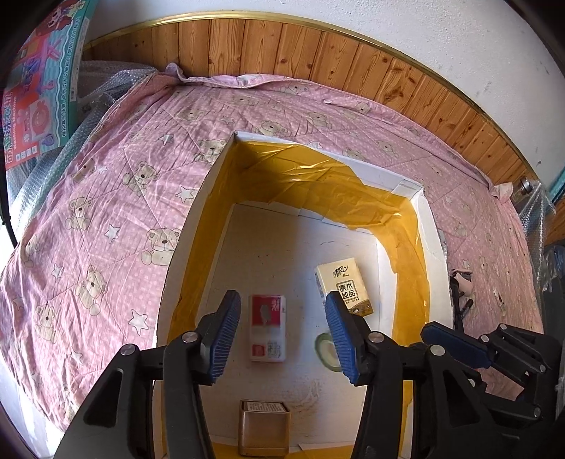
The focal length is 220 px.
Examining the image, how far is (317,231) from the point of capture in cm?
29.7

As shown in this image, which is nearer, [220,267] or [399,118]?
[220,267]

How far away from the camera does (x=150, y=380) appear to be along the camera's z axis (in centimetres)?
6.3

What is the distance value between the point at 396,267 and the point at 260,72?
546mm

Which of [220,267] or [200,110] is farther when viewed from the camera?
[200,110]

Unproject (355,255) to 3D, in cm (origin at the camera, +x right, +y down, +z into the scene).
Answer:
(10.2, 2.2, 29.2)

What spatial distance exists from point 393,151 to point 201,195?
479 millimetres

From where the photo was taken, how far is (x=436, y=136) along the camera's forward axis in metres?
0.485

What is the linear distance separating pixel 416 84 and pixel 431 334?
0.595 m

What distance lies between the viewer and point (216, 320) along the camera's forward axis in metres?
0.091

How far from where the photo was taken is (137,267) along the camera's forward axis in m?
0.230

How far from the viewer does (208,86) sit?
17.42 inches

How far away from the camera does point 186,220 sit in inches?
5.56

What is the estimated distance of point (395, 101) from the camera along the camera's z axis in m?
0.441

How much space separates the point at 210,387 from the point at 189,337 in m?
0.164

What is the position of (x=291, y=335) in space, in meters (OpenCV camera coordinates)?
(0.010, 0.108, 0.228)

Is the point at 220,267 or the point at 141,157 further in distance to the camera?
the point at 141,157
